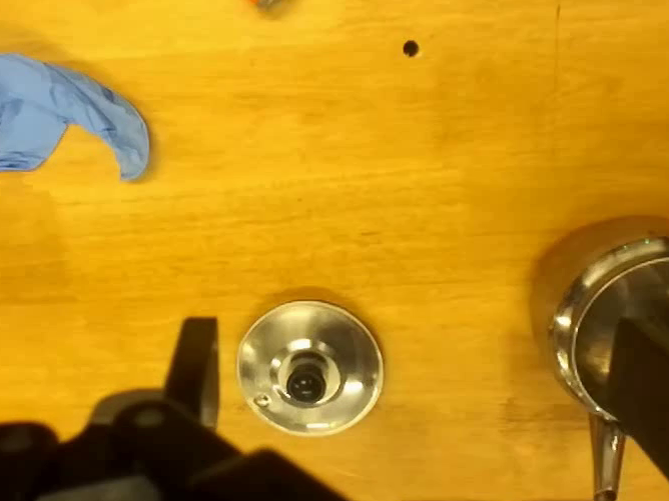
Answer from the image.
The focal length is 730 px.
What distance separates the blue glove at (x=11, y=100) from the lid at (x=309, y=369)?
24.3 cm

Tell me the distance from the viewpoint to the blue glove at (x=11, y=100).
42.8 cm

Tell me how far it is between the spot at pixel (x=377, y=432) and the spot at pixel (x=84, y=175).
25.3 cm

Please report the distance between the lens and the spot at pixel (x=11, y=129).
43.8 cm

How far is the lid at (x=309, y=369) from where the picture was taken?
45.4 cm

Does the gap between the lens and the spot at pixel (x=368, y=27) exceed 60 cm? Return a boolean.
False

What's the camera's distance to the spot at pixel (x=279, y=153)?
44.2 cm

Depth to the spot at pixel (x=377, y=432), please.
49.2 cm

